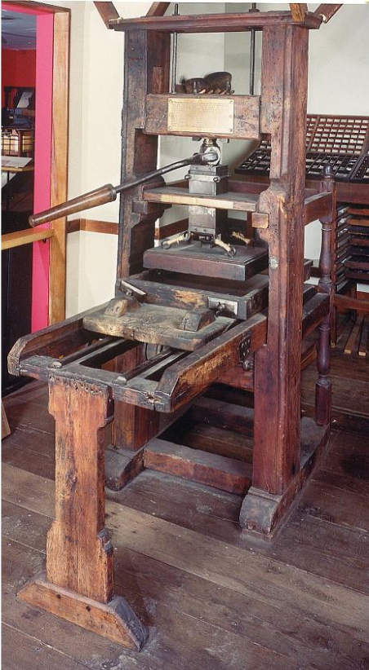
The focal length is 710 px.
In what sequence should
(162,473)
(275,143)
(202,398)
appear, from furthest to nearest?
1. (202,398)
2. (162,473)
3. (275,143)

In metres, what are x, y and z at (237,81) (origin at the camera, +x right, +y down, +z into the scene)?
(0.39, -1.86, 5.19)

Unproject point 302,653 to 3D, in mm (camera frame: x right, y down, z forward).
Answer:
(347, 937, 2082)

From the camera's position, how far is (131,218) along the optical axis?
286cm

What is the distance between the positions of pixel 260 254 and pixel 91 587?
1350 mm

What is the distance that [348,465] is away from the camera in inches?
129

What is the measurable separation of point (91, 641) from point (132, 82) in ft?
6.55

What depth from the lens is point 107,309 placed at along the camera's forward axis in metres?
2.54

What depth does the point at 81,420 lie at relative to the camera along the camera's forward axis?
208 cm

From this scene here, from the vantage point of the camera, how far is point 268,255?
8.98 ft

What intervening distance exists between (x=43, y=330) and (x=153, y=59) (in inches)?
46.2

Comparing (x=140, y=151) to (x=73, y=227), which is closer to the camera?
(x=140, y=151)

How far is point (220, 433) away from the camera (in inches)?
141

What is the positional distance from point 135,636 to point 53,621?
288 millimetres

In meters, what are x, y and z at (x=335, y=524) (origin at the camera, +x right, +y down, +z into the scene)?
(0.59, 0.75, 2.79)

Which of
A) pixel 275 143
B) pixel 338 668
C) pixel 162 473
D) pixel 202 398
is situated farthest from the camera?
pixel 202 398

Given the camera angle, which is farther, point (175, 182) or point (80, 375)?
point (175, 182)

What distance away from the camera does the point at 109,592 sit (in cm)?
214

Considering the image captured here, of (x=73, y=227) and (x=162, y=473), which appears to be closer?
(x=162, y=473)

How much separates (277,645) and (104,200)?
5.26 ft

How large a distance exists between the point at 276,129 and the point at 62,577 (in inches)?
64.9

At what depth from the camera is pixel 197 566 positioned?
250cm

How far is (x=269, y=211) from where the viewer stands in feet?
8.20
